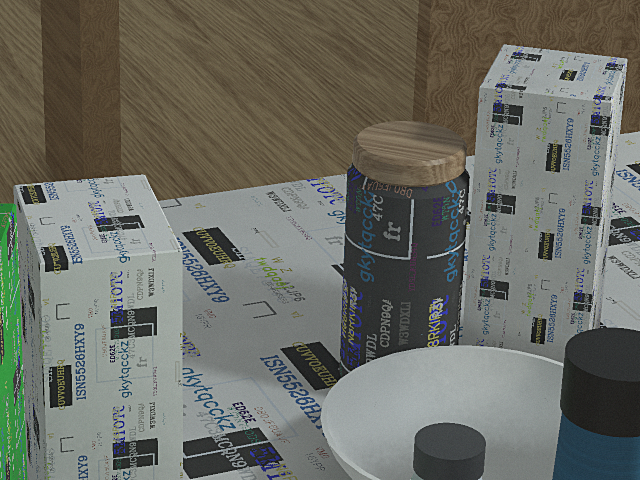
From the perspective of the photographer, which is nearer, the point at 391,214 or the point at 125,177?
the point at 125,177

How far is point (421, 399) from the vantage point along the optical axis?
1.05 metres

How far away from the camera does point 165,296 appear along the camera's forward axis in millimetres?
885

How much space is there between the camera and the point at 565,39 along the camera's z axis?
2982 mm

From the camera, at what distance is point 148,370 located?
2.948 ft

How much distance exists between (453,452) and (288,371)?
0.33 meters

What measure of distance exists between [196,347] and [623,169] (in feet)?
1.35

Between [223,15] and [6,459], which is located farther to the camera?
[223,15]

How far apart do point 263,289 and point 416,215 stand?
0.681ft

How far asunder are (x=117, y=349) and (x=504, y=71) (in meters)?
0.28

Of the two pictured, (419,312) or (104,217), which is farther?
(419,312)

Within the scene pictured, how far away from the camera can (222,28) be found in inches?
155.09

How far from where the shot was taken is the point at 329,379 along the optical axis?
3.639 feet

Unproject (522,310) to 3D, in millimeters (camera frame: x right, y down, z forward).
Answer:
(112, 39, 1064)

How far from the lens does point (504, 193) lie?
103.8 cm

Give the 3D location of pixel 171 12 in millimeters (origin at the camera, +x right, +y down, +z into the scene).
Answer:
(-311, -476, 4022)

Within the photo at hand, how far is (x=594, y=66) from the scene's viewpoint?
104.9 cm
